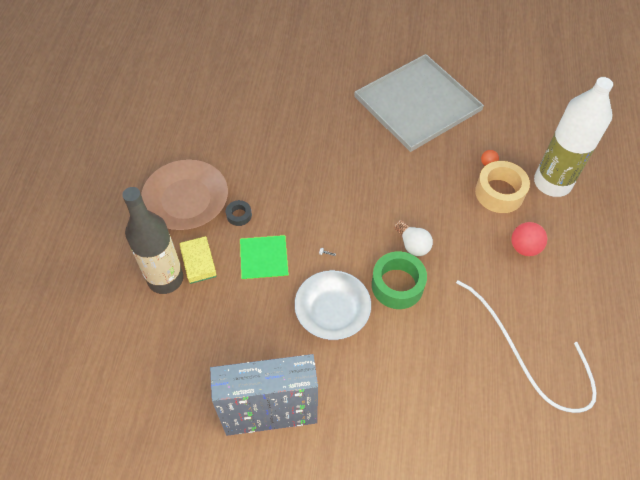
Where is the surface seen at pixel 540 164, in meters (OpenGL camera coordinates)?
(0.496, 0.170, -1.472)

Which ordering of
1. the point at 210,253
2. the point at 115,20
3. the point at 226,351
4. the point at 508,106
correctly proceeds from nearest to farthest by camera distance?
the point at 226,351 → the point at 210,253 → the point at 508,106 → the point at 115,20

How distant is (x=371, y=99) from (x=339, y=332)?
63.8cm

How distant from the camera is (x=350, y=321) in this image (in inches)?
51.72

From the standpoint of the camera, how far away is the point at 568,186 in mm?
1457

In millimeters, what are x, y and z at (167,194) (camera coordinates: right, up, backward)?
(-344, 103, -1474)

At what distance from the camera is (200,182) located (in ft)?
4.896

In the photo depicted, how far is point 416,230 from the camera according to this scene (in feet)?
4.491

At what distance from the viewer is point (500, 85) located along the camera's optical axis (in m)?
1.667

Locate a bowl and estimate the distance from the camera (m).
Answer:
[332, 305], 1.333 m

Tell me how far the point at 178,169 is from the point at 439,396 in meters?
0.761

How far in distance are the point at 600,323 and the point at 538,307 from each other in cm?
12.5

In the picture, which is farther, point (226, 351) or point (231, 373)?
point (226, 351)

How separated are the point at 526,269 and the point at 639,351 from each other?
0.875ft

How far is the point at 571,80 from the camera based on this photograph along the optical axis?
1.679 meters

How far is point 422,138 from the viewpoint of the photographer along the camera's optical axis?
61.75 inches

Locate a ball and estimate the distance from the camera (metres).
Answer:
[529, 239], 1.349 metres

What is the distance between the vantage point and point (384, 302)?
52.30 inches
